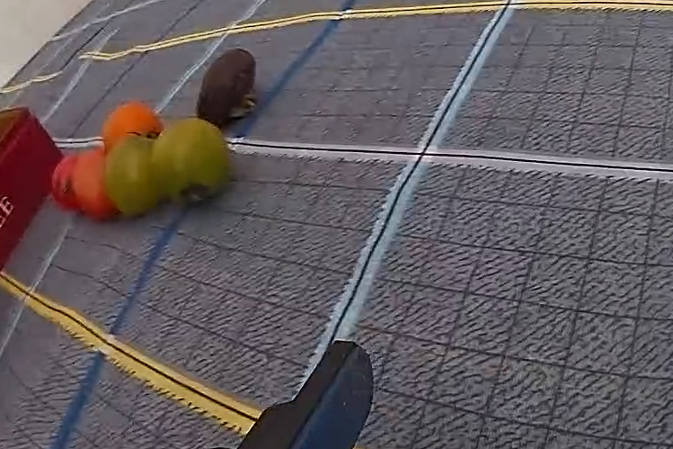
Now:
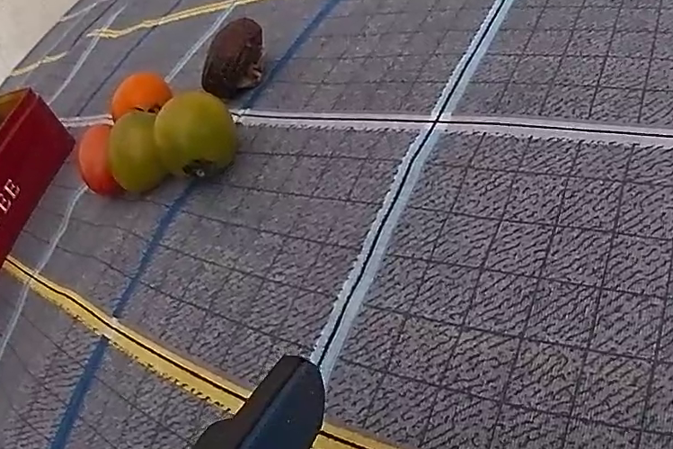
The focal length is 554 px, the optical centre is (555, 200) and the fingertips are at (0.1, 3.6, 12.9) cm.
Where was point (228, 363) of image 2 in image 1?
[225, 378]
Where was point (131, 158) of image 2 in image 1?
[128, 182]
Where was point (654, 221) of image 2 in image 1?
[627, 247]
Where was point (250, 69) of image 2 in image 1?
[243, 99]
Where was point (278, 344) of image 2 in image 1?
[274, 361]
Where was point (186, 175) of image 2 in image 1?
[181, 199]
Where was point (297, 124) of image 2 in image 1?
[289, 154]
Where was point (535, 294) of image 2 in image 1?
[516, 316]
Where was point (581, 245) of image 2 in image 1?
[559, 270]
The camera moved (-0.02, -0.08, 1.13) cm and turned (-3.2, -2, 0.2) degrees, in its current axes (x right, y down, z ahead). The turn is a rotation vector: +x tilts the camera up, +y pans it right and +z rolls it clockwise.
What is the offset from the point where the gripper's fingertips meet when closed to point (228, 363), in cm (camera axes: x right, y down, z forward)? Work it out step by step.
Same point in image 1: (225, 378)
Lens distortion: too large to triangulate
Depth ≈ 13.9 cm
Right of the camera ≈ -9.7 cm
Down from the camera ≈ 4.8 cm
Offset = (right, down, depth) - fingertips = (-9.7, 4.8, 13.9) - (0.1, 3.6, 12.9) = (-9.8, 1.2, 1.0) cm
Is that point where the fingertips would close? no
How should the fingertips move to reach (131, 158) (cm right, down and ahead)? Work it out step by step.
Same point in image 1: (128, 182)
Lens distortion: too large to triangulate
Depth ≈ 18.0 cm
Right of the camera ≈ -17.6 cm
Down from the camera ≈ -1.7 cm
Offset = (right, down, depth) - fingertips = (-17.6, -1.7, 18.0) - (0.1, 3.6, 12.9) = (-17.7, -5.3, 5.1) cm
Is that point where the fingertips would close? no
